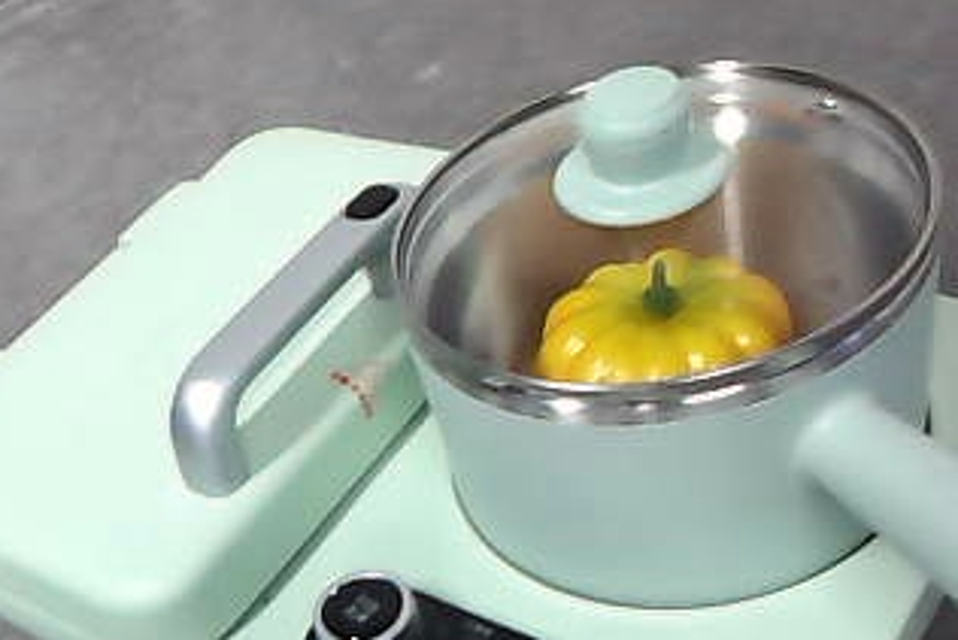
Please, the length of the lid?
a: 0.26 metres
b: 0.09 metres
c: 0.15 metres
Answer: c
Find the true width of the lid.
a: 0.10 metres
b: 0.16 metres
c: 0.06 metres
Answer: a
Need depth of the pumpkin from the camera.
a: 0.20 metres
b: 0.43 metres
Answer: b
Can you tell how far the lid is from the camera?
a: 0.38 metres
b: 1.65 metres
c: 0.79 metres
d: 0.18 metres
Answer: a
